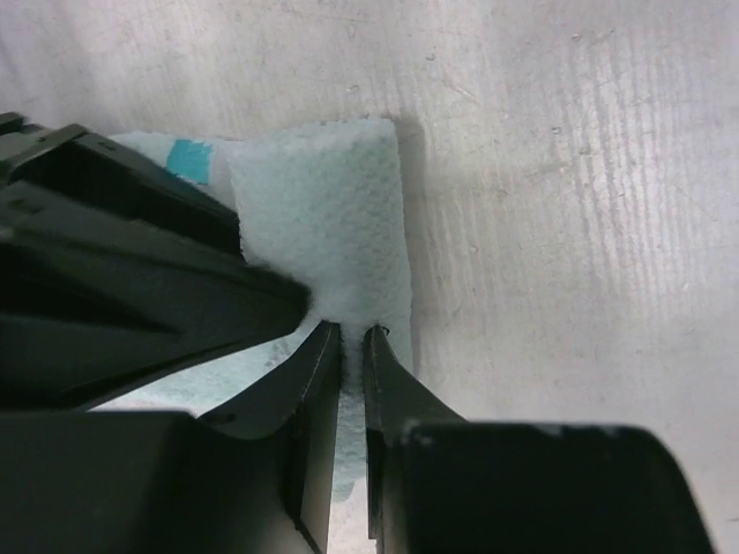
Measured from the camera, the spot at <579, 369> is 16 cm away.
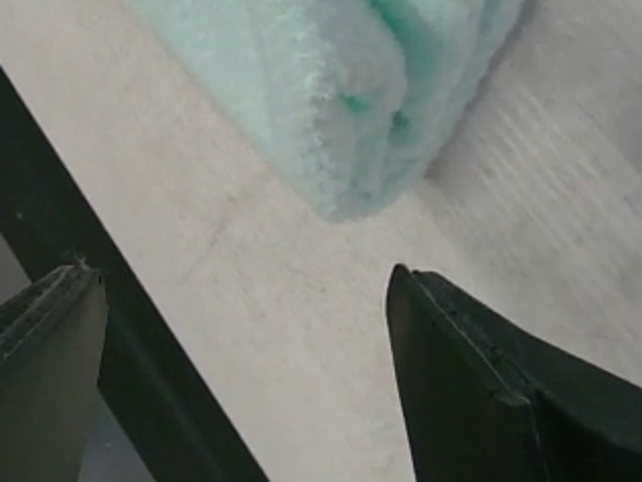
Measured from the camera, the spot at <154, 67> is 29 cm away.
